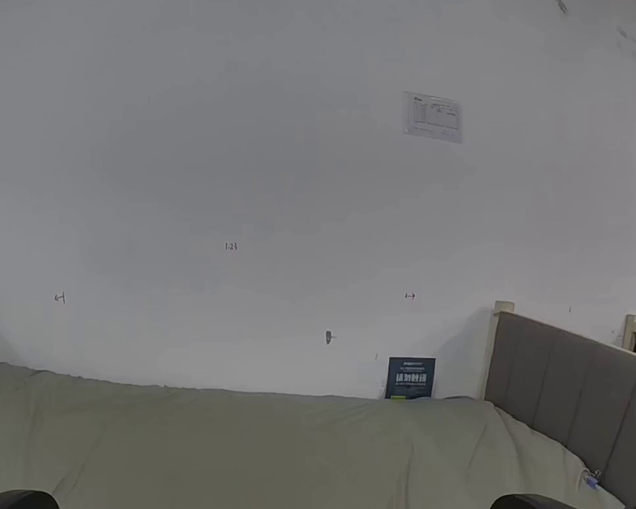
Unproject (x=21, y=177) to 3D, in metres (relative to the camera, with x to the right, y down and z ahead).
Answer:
(-1.111, -0.352, 1.114)

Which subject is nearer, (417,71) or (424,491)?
(424,491)

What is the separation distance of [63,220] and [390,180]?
3.786ft

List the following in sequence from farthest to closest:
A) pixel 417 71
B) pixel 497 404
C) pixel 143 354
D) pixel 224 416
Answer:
pixel 417 71, pixel 143 354, pixel 497 404, pixel 224 416

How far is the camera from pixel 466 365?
126.7 cm

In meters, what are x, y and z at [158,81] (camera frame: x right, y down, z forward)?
(-0.541, -0.641, 1.174)

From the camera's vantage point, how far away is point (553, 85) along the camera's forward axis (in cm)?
130.7

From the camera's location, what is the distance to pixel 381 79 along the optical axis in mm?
1251

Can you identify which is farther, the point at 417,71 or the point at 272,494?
the point at 417,71

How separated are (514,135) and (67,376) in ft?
6.064

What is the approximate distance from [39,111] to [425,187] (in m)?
1.471

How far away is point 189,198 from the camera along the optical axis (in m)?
1.181

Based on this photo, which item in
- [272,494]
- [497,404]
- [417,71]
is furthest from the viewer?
[417,71]

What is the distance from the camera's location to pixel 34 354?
1.105 metres

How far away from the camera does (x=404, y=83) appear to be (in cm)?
125.9

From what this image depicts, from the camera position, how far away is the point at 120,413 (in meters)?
0.825

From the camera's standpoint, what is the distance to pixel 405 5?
126.4cm

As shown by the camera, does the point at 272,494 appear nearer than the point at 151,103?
Yes

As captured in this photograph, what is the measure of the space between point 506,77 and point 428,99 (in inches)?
15.11

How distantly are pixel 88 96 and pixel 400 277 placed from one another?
4.280 feet

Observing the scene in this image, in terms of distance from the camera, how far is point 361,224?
1.237 m

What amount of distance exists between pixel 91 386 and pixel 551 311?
169.8 cm

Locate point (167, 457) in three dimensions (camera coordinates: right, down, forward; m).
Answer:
(-0.314, 0.420, 0.655)
